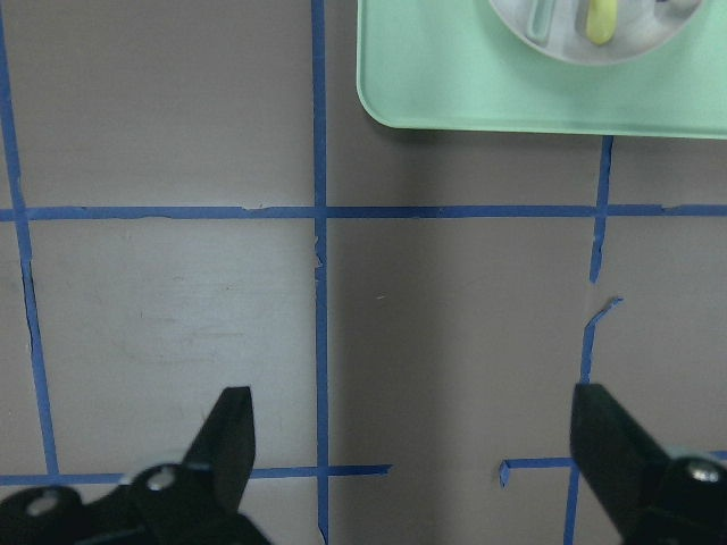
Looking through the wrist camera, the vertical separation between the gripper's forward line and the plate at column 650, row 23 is 17.3 cm up.
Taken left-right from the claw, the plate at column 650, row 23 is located 19.4 cm to the right.
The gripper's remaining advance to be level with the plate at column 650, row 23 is 29.2 cm.
